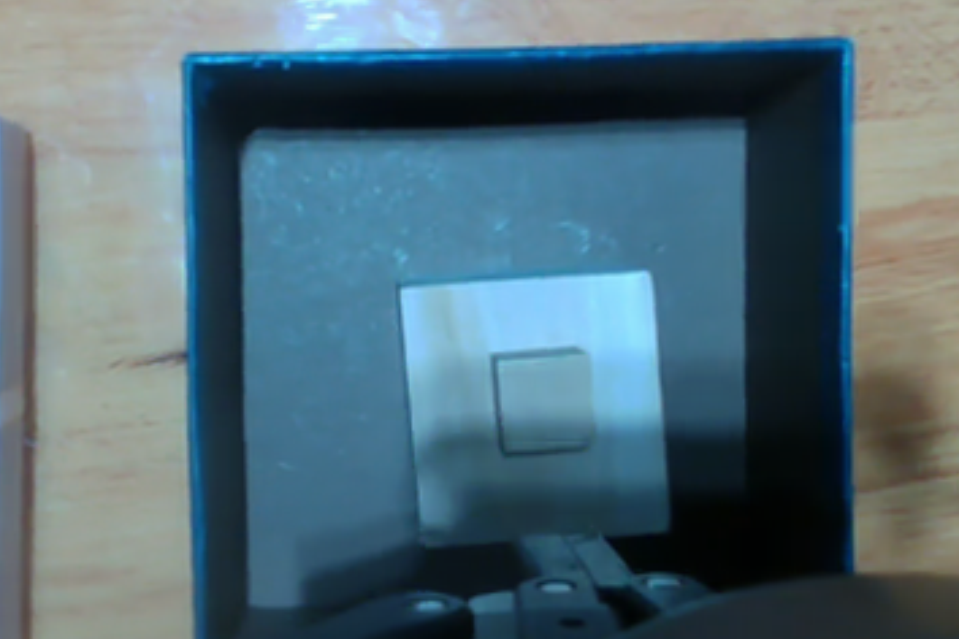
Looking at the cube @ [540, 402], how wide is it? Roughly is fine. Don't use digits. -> two centimetres
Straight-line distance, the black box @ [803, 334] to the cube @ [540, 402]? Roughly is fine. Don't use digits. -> seven centimetres
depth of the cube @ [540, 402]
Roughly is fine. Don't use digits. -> twenty-eight centimetres
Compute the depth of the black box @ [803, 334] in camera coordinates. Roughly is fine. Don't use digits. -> thirty centimetres
